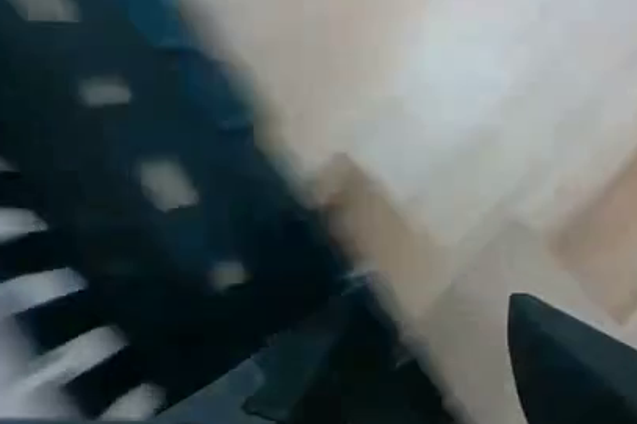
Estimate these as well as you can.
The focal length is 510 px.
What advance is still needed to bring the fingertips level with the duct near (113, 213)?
1.0 centimeters
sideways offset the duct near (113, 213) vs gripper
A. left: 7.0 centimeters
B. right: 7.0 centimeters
A
